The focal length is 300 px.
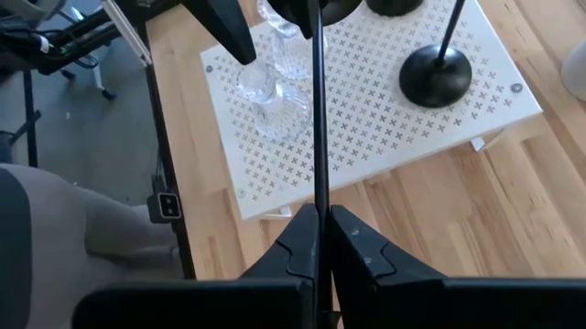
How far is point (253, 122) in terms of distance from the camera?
354 millimetres

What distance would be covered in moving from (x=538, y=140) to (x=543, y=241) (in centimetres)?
13.7

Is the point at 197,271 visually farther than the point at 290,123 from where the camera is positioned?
Yes

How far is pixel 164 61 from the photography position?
0.611 metres

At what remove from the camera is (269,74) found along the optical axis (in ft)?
0.842

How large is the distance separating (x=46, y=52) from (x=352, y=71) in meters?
0.727

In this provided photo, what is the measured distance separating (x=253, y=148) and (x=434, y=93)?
20.1 centimetres

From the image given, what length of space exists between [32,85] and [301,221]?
2644 mm

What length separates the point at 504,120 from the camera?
0.926 ft

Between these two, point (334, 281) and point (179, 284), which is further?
point (334, 281)

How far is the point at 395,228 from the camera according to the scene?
1.427 feet

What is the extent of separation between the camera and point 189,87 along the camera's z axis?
582mm

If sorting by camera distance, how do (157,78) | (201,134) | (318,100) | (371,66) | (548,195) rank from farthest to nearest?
(157,78) > (201,134) > (548,195) > (371,66) > (318,100)

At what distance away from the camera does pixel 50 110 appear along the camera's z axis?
1.872m

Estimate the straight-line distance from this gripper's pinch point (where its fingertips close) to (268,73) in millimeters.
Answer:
181

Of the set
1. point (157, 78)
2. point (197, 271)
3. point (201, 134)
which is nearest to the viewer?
point (197, 271)

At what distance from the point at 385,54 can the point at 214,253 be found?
0.402 metres

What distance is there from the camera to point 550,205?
0.389m

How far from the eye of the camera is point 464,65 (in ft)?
0.946

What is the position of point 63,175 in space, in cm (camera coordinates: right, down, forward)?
(-139.5, 6.1, 174.2)

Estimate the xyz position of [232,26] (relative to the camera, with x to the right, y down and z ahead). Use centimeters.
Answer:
(-3.0, -6.2, 13.4)

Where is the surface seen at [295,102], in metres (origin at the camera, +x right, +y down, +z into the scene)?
(-0.004, -0.068, 0.325)

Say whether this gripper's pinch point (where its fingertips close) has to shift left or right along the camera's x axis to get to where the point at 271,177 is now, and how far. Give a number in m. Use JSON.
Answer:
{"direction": "left", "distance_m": 0.041}

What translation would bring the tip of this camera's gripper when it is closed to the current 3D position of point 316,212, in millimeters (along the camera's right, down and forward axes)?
(-5, -3, -14)

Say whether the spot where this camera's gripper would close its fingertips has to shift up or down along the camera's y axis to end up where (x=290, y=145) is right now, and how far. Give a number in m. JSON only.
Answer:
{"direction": "up", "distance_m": 0.040}

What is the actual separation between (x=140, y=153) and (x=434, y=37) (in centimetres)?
165.7

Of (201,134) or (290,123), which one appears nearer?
(290,123)
